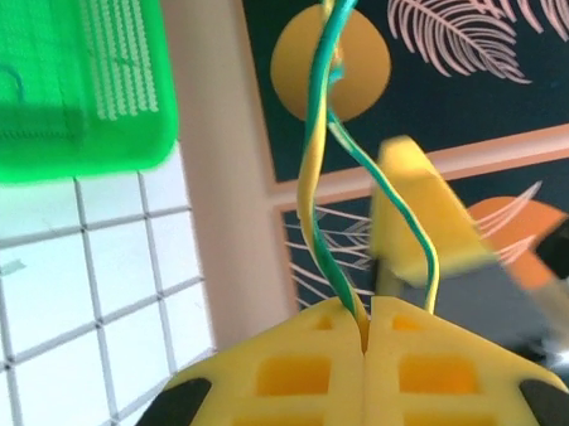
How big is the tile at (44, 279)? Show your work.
True size ≈ 9.0 cm
Edge pixels: (39, 242), (54, 337)
Apparent size = √((54 − 39)² + (337 − 242)²) = 96 px
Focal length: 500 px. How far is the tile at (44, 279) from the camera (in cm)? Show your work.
Distance = focal length × true size ÷ apparent size = 500 × 9.0 ÷ 96 = 46.9 cm
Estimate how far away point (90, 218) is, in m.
0.535
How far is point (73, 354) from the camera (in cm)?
48.1
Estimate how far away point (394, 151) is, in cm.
24.7
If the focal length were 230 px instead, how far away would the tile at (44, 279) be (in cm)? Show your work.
Distance = focal length × true size ÷ apparent size = 230 × 9.0 ÷ 96 = 21.6 cm
